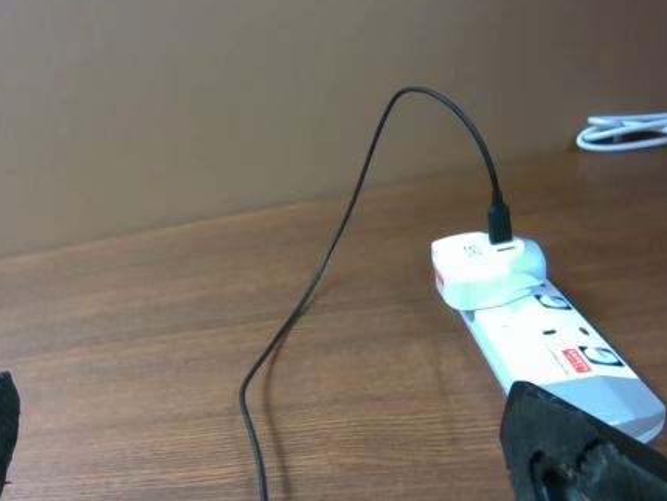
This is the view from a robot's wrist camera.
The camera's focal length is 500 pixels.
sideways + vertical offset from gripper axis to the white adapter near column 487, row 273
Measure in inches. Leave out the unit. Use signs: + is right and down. [5.9, 3.9]
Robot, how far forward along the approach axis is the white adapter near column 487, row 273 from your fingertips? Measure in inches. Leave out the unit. 8.5
